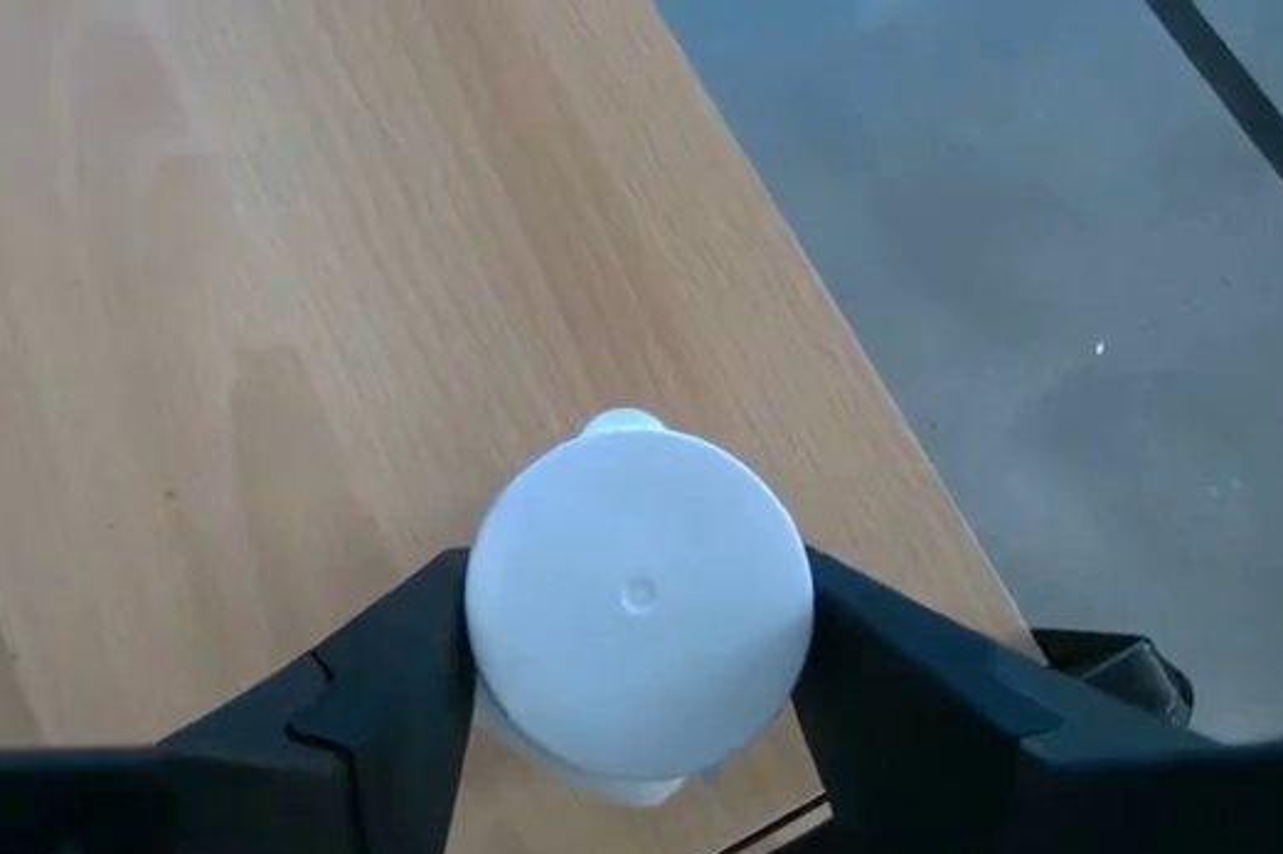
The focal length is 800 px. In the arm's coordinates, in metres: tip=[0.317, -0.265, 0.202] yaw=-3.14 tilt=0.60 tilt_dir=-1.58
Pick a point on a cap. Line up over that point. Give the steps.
Cap: pixel (501, 665)
Going straight down, the gripper lands at: (638, 579)
Offset right in the picture ≈ -0.017 m
Offset up in the picture ≈ -0.011 m
Picture right, in the arm's axes = (cos(yaw), sin(yaw)) = (cos(-3.14), sin(-3.14)) = (-1.000, -0.002)
Picture up, in the arm's axes = (-sin(yaw), cos(yaw)) = (0.002, -1.000)
Move = offset right * picture right + offset up * picture up = -0.017 * (-1.000, -0.002) + (-0.011) * (0.002, -1.000) = (0.017, 0.011) m
Target = tip + move = (0.317, -0.265) + (0.017, 0.011) = (0.334, -0.254) m
Length of the move = sqrt(0.017^2 + 0.011^2) = 0.02025 m
Already lined up (within 0.02 m)? 0.02025 >= 0.02, so no
